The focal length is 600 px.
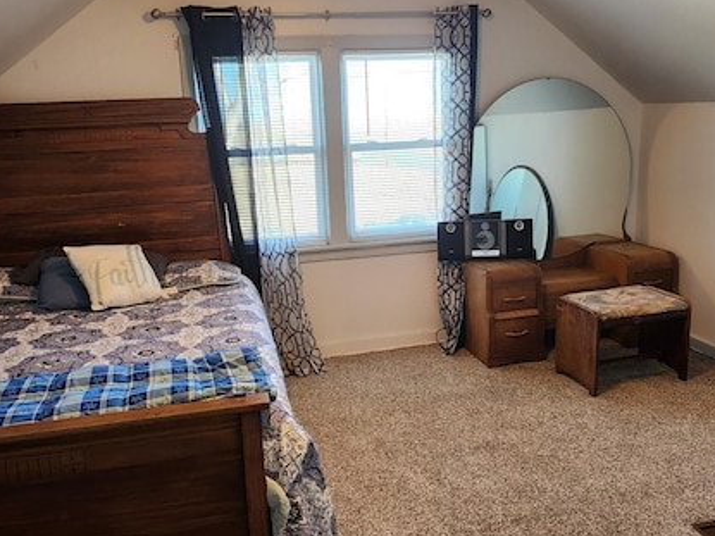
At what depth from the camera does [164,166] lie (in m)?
3.24

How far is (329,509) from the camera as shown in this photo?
1.81 metres

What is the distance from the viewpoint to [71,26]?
3.10m

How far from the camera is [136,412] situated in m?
1.54

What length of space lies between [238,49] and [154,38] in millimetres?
457

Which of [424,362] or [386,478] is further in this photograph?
[424,362]

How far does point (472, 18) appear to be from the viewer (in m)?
3.45

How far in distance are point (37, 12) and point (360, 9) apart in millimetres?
1659

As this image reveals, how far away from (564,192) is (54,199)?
301cm

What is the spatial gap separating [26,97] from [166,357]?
1847mm

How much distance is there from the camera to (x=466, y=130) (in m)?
3.57

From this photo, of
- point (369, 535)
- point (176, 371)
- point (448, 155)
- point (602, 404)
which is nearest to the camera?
point (176, 371)

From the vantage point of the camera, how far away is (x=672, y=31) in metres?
2.95

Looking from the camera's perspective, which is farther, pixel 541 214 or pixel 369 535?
pixel 541 214

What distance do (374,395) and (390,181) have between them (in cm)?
130

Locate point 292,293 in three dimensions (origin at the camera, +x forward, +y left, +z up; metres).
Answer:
(3.51, 0.38, -0.15)

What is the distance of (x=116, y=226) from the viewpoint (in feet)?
10.6

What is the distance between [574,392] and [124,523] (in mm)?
2339

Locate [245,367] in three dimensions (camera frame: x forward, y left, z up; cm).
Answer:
(178, 33, -29)

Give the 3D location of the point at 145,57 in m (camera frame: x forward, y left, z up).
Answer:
(3.21, 1.15, 1.14)

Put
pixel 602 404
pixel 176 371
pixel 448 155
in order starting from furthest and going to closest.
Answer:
pixel 448 155
pixel 602 404
pixel 176 371

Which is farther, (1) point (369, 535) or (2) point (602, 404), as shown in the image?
(2) point (602, 404)

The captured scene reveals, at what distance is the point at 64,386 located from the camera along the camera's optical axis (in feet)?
5.59
